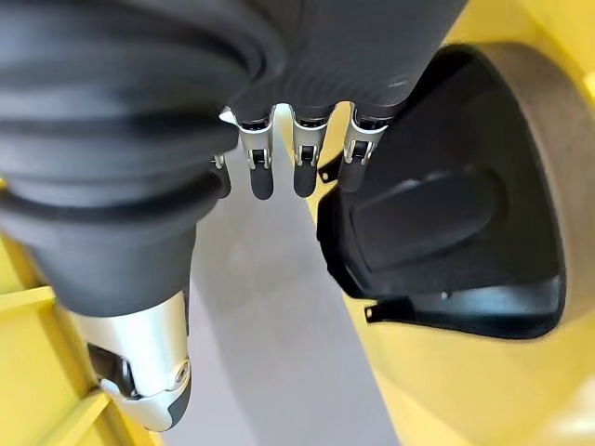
> Tell me how far into the scene the point at (42, 117) sits, measured from the camera.
(1) 1.0 cm (2) 0.5 cm (3) 4.5 cm (4) 2.1 cm
(3)
> Tell me how far into the scene the point at (382, 32) sits, measured from the camera.
(1) 6.5 cm (2) 14.2 cm (3) 3.0 cm (4) 31.0 cm
(1)
> Tell me how far into the scene the point at (123, 265) sits, measured from the camera.
(1) 27.3 cm (2) 13.3 cm (3) 56.1 cm (4) 6.5 cm
(4)
> Tell me how far into the scene the point at (53, 150) sits, measured from the camera.
(1) 15.2 cm (2) 4.6 cm (3) 27.6 cm (4) 8.4 cm
(2)
